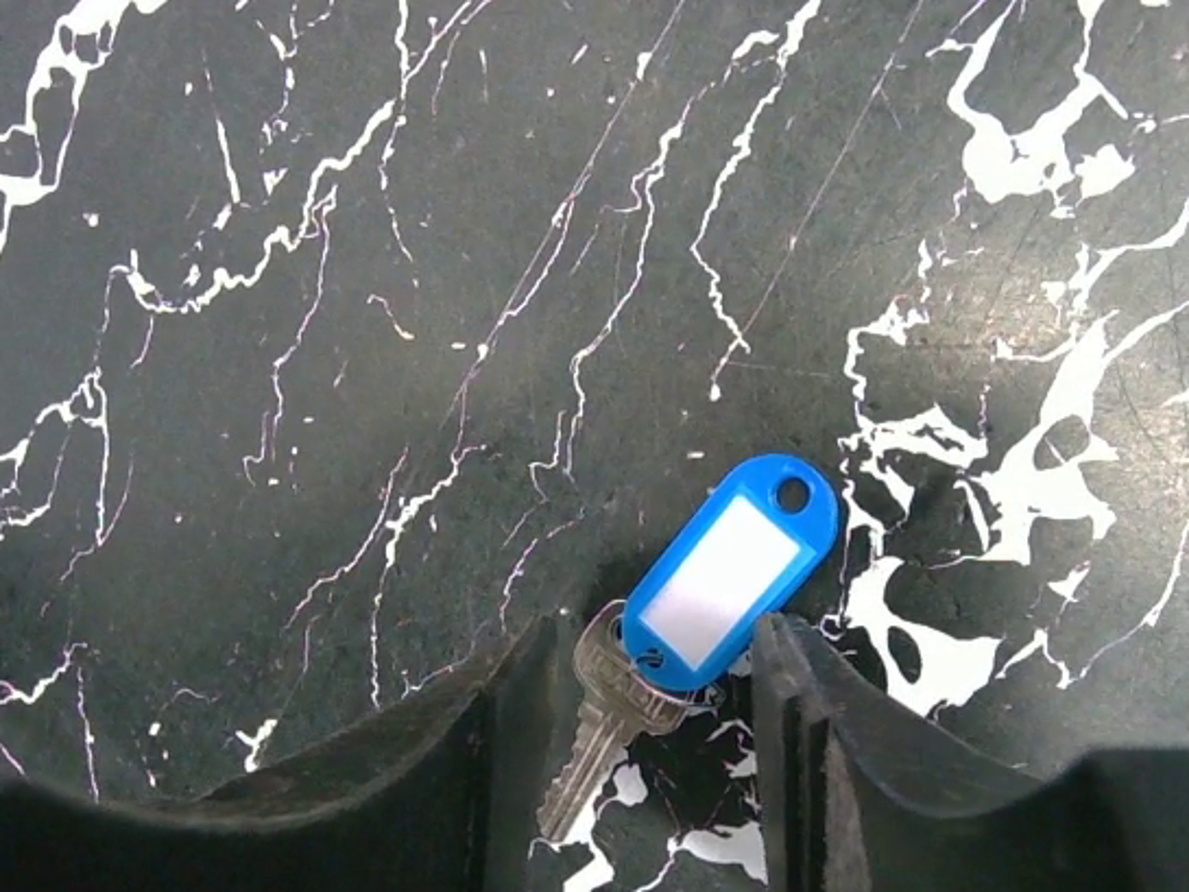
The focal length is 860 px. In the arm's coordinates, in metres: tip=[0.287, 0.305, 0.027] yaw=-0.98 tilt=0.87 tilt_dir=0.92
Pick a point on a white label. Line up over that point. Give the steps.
White label: at (725, 572)
Where the gripper would land: (665, 622)
Error right in the picture: about 0.012 m
Error up in the picture: about 0.010 m
Picture right, in the arm's axes = (cos(yaw), sin(yaw)) = (cos(-0.98), sin(-0.98)) = (0.557, -0.830)
Picture up, in the arm's axes = (-sin(yaw), cos(yaw)) = (0.830, 0.557)
Move = error right * picture right + error up * picture up = 0.012 * (0.557, -0.830) + 0.010 * (0.830, 0.557) = (0.015, -0.004) m
Goal = tip + move = (0.287, 0.305) + (0.015, -0.004) = (0.302, 0.301) m
Distance to move = sqrt(0.015^2 + (-0.004)^2) = 0.016 m
Lined up already (within 0.02 m)? 0.016 < 0.02, so yes
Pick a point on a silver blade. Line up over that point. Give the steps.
Silver blade: at (594, 731)
Where the gripper would land: (665, 622)
Error right in the picture: about -0.016 m
Error up in the picture: about -0.023 m
Picture right, in the arm's axes = (cos(yaw), sin(yaw)) = (cos(-0.98), sin(-0.98)) = (0.557, -0.830)
Picture up, in the arm's axes = (-sin(yaw), cos(yaw)) = (0.830, 0.557)
Move = error right * picture right + error up * picture up = -0.016 * (0.557, -0.830) + (-0.023) * (0.830, 0.557) = (-0.028, 0.000) m
Goal = tip + move = (0.287, 0.305) + (-0.028, 0.000) = (0.259, 0.305) m
Distance to move = sqrt((-0.028)^2 + 0.000^2) = 0.028 m
Lined up already (within 0.02 m)? 0.028 >= 0.02, so no
